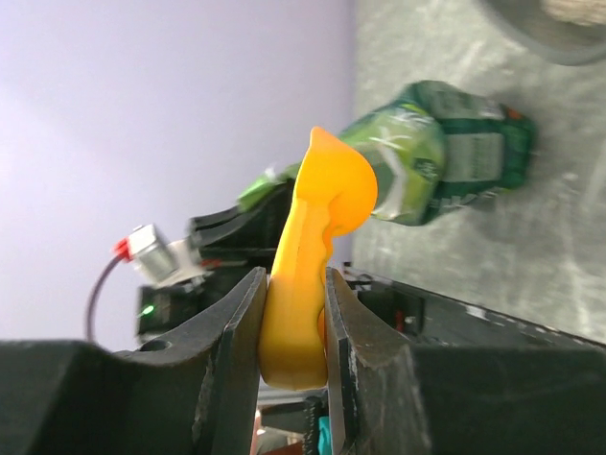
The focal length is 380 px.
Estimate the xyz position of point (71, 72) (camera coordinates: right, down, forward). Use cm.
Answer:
(-51.1, -34.2, 83.1)

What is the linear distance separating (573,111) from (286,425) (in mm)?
860

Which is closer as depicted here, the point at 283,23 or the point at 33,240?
the point at 33,240

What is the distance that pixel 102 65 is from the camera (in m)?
0.843

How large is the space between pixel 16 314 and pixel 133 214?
0.317 metres

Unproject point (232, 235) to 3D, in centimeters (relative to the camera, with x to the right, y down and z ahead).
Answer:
(-7.2, 0.8, 39.0)

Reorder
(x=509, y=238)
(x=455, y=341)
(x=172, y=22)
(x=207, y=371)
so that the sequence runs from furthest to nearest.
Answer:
1. (x=172, y=22)
2. (x=455, y=341)
3. (x=509, y=238)
4. (x=207, y=371)

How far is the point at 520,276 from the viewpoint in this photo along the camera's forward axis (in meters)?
0.369

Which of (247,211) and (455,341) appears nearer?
(247,211)

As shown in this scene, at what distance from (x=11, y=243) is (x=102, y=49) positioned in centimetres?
46.7

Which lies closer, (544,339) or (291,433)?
(544,339)

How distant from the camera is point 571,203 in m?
0.313

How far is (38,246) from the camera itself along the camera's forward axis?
0.815 m

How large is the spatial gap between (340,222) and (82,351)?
17.0 centimetres

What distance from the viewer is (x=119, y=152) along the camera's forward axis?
846mm

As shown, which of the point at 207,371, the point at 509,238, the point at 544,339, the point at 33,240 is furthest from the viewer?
the point at 33,240

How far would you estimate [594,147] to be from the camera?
0.293 m

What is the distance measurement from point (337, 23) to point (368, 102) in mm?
293

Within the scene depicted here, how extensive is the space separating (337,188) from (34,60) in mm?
925

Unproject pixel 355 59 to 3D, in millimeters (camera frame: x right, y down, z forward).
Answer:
(123, -394, 882)

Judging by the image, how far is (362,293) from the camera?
617 millimetres

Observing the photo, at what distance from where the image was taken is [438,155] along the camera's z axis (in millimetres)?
339

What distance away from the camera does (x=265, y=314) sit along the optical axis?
123mm
